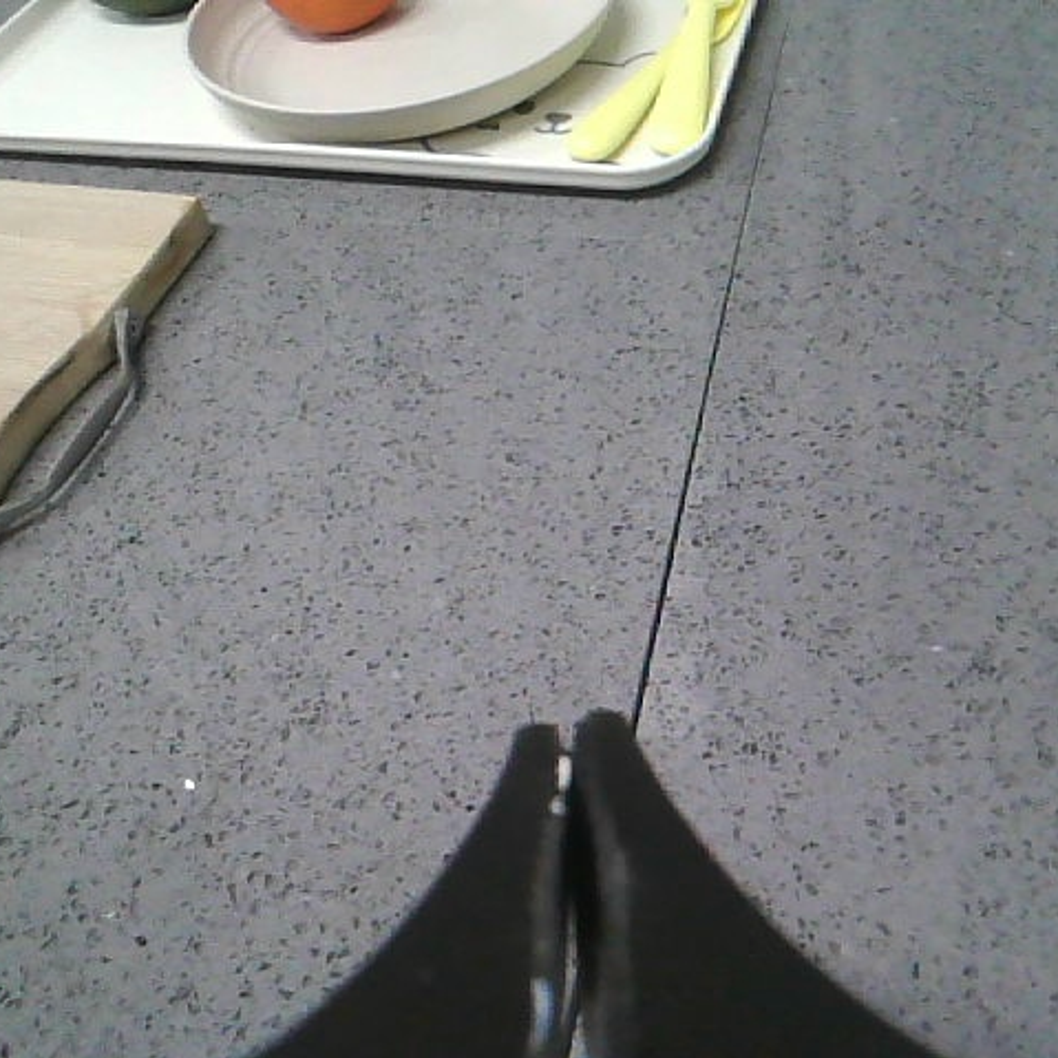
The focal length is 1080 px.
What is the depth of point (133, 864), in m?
0.272
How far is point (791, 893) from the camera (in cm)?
24.9
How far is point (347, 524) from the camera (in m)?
0.336
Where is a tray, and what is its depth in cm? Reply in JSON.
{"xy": [73, 78], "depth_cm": 54.0}
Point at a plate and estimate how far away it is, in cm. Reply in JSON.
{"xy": [431, 67], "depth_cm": 50.9}
